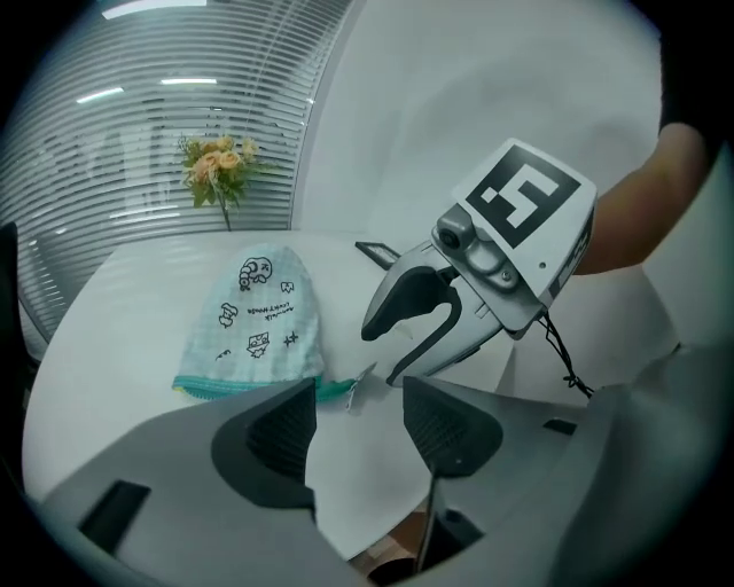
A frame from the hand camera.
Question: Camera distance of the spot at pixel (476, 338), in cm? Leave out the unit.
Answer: 10.1

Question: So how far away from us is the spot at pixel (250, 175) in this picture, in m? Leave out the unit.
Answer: 0.320

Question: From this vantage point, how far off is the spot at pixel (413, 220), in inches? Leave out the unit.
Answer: 20.2

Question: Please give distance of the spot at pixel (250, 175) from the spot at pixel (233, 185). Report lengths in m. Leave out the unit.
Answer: 0.055

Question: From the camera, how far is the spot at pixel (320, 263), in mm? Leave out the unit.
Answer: 368

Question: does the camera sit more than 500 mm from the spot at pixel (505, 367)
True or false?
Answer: False.

